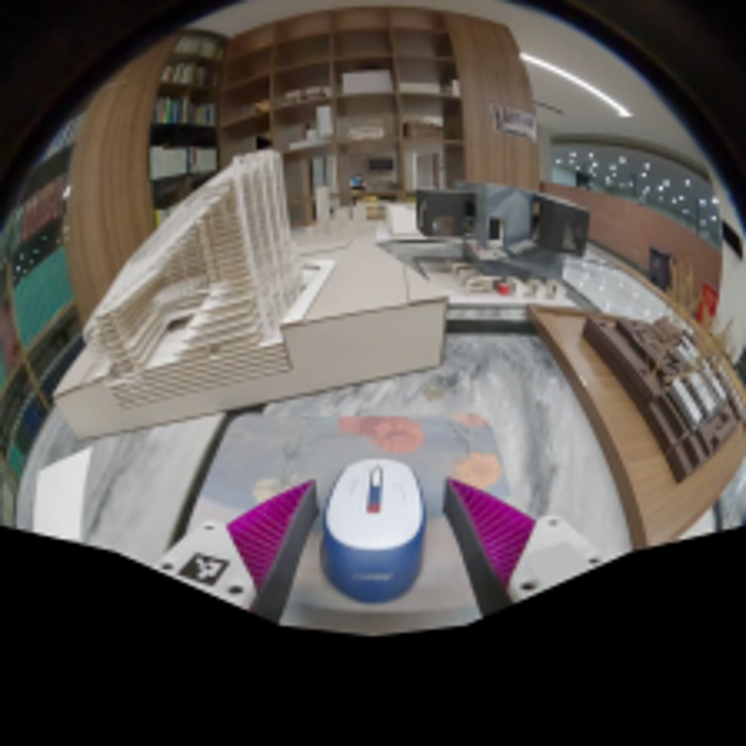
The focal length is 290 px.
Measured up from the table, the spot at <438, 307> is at 7.7 centimeters.
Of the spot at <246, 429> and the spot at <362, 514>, the spot at <246, 429> is lower.
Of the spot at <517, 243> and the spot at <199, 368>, the spot at <517, 243> is higher.
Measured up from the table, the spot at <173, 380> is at 5.4 centimeters.
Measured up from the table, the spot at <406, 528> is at 4.0 centimeters.
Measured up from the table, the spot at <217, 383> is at 3.9 centimeters.
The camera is 20.5 centimeters above the table.
